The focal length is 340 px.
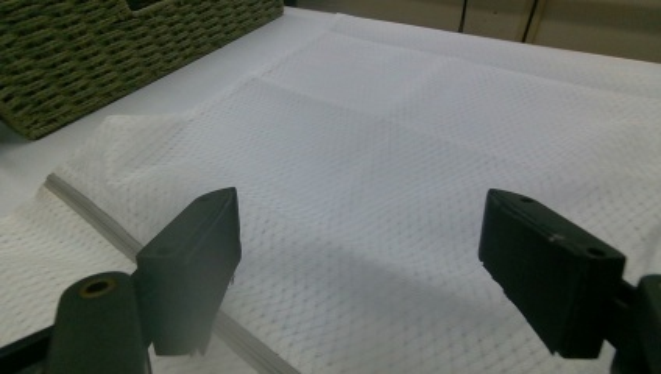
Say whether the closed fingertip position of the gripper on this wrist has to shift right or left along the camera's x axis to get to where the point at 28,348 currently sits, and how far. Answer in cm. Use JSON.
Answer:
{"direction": "left", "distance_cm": 6.1}

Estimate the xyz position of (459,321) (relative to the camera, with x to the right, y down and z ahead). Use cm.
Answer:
(6.8, 7.1, 17.8)

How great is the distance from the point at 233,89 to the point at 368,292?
26.6 cm

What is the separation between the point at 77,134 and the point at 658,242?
1.519ft

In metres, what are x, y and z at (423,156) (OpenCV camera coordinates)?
(0.072, -0.023, 0.259)

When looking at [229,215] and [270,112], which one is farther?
[270,112]

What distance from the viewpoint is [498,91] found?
0.312 m

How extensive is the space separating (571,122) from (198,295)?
0.309 metres

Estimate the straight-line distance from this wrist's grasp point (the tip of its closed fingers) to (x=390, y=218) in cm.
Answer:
11.3

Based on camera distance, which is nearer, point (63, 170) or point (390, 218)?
point (390, 218)

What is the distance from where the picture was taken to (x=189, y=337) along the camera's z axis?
2.80 inches

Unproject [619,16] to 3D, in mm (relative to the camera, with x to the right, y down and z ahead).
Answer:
(955, -562, 1110)

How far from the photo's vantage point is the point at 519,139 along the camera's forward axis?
26.2 centimetres

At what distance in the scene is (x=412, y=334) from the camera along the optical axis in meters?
0.175

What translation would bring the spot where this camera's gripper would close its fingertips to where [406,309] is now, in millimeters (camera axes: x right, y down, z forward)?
(33, 61, 72)

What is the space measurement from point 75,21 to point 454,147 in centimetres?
36.6

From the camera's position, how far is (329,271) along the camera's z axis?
199mm

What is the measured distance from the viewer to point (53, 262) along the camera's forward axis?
218 mm

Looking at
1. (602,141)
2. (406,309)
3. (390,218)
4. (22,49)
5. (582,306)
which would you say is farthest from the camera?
(22,49)

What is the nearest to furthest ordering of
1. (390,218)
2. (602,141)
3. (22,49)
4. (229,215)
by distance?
(229,215) < (390,218) < (602,141) < (22,49)

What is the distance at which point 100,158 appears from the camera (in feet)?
0.918

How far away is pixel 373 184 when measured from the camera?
24.3 centimetres

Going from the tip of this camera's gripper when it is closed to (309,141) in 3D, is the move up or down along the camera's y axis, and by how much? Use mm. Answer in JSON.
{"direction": "up", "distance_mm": 45}

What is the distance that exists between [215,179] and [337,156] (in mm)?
96

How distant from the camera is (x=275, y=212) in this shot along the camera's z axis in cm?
23.0

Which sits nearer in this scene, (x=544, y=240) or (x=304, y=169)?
(x=544, y=240)

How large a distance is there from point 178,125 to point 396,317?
26.1 centimetres
